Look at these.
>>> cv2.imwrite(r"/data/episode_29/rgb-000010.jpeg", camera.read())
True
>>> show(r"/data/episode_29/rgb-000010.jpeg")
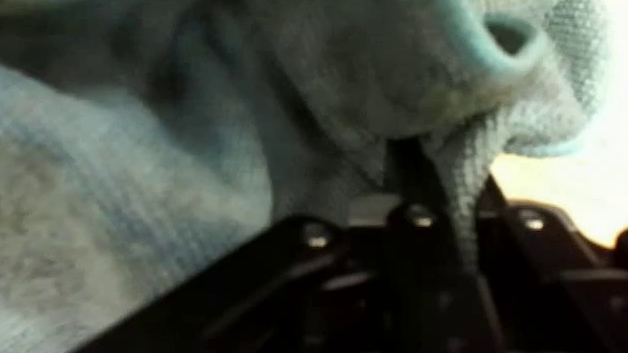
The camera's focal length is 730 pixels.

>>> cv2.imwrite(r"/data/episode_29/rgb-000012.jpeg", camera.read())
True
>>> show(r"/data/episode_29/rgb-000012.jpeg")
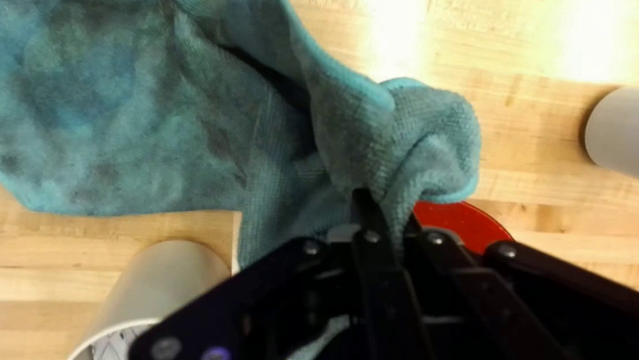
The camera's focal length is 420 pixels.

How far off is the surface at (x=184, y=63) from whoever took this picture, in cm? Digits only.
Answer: 26.2
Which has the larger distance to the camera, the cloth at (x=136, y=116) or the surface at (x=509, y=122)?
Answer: surface at (x=509, y=122)
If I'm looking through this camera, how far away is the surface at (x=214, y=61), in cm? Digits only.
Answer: 26.2
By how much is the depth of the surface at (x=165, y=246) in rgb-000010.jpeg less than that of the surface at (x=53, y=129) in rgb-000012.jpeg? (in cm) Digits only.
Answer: 12.8
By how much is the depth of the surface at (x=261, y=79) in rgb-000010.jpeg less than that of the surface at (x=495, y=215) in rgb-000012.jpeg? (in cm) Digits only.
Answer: 21.4
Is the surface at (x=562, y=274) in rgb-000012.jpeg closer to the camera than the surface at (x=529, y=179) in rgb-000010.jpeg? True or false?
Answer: true
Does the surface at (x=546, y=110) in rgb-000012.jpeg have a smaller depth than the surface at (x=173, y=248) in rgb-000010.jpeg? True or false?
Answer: false
